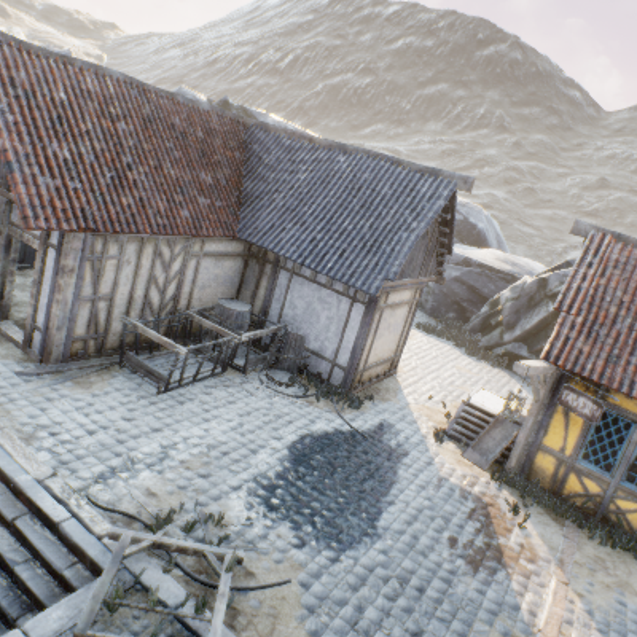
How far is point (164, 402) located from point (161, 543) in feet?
12.9

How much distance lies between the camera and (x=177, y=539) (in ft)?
24.4

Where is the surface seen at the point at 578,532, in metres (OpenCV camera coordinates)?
(5.22, 4.24, 10.22)

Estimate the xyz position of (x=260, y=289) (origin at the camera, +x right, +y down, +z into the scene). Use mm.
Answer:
(-1586, -868, 14368)

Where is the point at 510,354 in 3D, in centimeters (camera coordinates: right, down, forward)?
(742, 133, 1935)

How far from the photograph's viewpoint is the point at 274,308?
1416 centimetres

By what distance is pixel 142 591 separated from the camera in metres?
6.59

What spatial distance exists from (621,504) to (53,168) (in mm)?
13007

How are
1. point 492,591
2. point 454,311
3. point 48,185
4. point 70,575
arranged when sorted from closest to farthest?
point 70,575 → point 492,591 → point 48,185 → point 454,311

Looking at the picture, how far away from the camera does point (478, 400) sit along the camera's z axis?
1338 cm

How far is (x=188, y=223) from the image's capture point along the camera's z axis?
477 inches

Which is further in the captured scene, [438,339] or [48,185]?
[438,339]

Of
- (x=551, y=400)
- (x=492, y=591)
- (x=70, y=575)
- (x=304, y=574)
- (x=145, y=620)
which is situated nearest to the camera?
(x=145, y=620)

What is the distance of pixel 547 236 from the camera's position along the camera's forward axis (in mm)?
54964

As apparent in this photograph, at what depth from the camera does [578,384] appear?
10482 mm

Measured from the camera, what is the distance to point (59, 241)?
32.9ft

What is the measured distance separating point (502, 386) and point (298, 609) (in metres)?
12.4

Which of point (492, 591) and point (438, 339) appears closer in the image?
point (492, 591)

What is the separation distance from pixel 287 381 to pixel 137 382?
143 inches

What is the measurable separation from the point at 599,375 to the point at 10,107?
1243cm

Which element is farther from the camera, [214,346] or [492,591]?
[214,346]

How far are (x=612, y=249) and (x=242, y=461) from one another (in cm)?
934

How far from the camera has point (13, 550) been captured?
7.06m
